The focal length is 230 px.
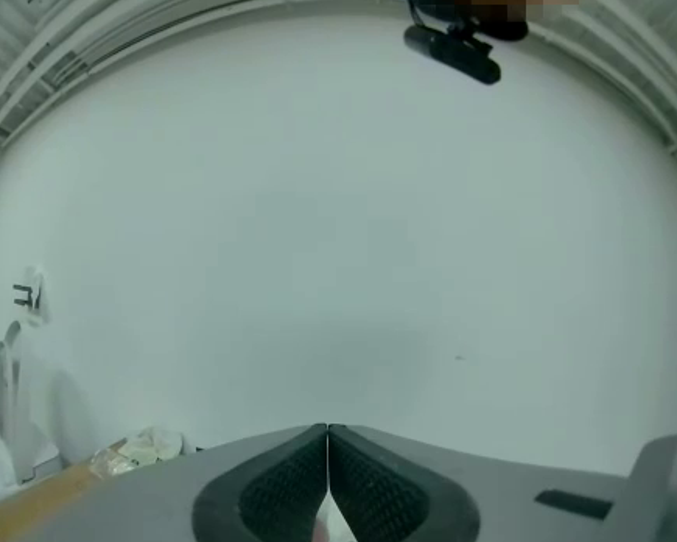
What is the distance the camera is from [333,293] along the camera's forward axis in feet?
1.844

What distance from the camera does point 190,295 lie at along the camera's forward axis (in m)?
0.574

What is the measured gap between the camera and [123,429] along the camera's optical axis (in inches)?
19.09

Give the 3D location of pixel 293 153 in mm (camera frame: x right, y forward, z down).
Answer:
(-124, 653, -343)

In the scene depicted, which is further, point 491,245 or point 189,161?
point 189,161

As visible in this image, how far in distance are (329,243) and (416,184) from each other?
0.943 ft

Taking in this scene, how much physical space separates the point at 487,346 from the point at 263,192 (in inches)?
28.28

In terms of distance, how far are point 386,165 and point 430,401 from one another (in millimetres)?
625

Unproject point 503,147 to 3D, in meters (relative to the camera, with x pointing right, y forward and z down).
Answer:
(0.528, 0.658, -0.415)

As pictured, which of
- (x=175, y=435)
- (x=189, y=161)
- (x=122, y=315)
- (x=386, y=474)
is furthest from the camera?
(x=189, y=161)

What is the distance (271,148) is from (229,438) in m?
0.835

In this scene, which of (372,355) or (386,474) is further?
(372,355)

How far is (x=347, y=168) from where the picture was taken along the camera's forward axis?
2.082ft

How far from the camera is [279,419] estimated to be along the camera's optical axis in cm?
49.7

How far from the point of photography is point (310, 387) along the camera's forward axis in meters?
0.515

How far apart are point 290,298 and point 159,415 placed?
1.796ft

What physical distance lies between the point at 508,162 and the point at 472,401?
71.0cm

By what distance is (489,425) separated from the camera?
48.2cm

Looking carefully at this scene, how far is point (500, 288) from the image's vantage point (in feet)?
1.829

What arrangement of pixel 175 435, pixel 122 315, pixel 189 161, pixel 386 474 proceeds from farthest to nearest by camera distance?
pixel 189 161 → pixel 122 315 → pixel 175 435 → pixel 386 474

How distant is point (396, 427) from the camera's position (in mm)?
489

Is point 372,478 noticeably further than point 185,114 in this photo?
No

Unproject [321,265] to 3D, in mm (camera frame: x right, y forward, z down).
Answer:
(-42, 578, -14)
